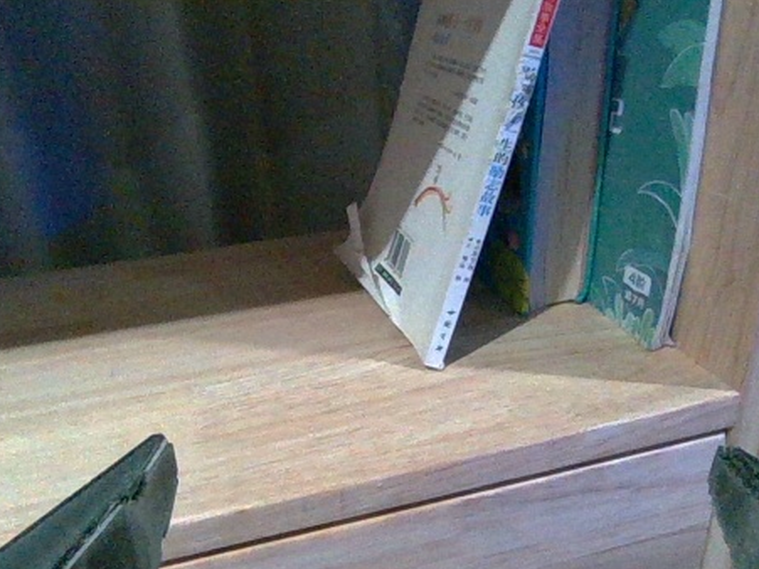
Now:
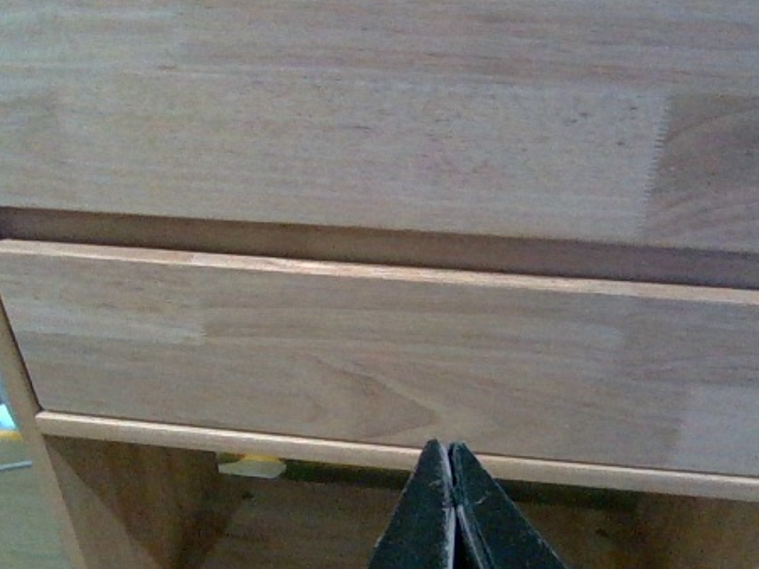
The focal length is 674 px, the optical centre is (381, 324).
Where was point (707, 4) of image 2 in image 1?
[387, 539]
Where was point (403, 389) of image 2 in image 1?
out of view
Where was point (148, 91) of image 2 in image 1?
out of view
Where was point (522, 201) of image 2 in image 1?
out of view
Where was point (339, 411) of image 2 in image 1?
out of view
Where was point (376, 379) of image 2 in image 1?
out of view
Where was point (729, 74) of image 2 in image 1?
out of view
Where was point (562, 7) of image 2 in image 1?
out of view
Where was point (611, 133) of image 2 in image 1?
out of view
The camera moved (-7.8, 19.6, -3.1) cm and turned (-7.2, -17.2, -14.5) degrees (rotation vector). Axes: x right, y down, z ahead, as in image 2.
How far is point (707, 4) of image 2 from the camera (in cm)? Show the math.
Same point in image 1: (387, 539)
Lens distortion: small
Without the rotation = (387, 539) rotated by (7.2, 17.2, 14.5) degrees = (545, 476)
Disparity in y = 476 - 4 = 472 px
Pixels from centre = 476 - 324 = 152 px
Depth = (focal length · move down - pixels from centre · move ahead) / disparity = (674 · 19.6 - 152 · (-3.1)) / 472 = (13210.4 - (-471.2)) / 472 = 13681.6 / 472 = 29.0 cm
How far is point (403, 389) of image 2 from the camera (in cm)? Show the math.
Same point in image 1: out of view, so can't triangulate
Depth ≈ 42.0 cm
